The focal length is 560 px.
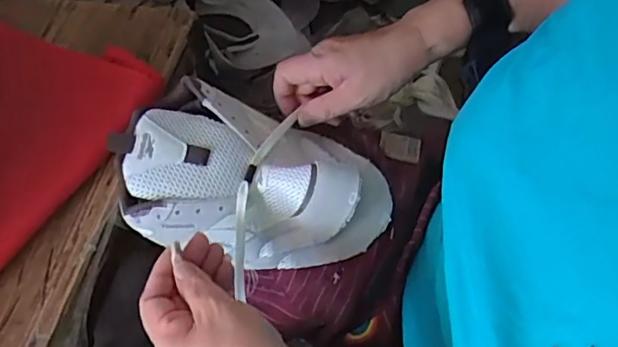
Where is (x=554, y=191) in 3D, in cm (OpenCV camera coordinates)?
(12.6, 0.9, 28.9)

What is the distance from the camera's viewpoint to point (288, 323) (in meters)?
0.51

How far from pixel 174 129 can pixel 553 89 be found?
0.29m

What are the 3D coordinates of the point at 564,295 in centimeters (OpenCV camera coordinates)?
(12.1, 5.8, 26.5)

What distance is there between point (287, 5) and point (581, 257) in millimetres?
837

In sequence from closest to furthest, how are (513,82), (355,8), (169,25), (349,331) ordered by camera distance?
1. (513,82)
2. (349,331)
3. (169,25)
4. (355,8)

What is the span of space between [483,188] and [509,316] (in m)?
0.08

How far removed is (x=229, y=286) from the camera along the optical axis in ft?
1.47

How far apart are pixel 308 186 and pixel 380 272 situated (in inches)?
4.09

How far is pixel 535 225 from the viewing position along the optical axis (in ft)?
0.95

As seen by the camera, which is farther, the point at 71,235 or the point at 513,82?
the point at 71,235

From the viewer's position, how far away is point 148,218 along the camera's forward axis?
455 mm

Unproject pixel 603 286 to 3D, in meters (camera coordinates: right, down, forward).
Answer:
(0.133, 0.051, 0.254)

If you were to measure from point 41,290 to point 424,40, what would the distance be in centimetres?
38.1

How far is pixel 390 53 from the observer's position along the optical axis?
18.78 inches

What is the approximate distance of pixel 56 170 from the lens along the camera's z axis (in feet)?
2.12

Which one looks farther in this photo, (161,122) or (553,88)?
(161,122)

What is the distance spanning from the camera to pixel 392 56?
0.48 metres

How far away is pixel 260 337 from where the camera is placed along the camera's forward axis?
0.36m

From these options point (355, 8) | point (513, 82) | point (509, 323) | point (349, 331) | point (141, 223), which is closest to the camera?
point (509, 323)

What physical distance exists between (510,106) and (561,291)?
113 mm

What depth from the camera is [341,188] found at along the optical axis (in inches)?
17.73
